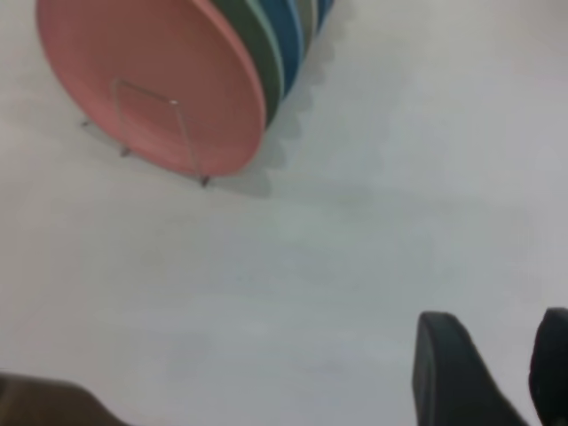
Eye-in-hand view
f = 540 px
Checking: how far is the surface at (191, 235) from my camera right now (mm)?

About 478mm.

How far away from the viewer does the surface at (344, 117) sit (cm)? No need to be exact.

About 55cm.

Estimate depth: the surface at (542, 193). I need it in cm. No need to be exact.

About 51cm.

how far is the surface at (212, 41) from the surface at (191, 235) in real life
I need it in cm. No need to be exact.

About 17cm.

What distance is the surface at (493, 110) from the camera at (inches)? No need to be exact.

About 22in.

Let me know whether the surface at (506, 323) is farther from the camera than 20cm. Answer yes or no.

Yes.

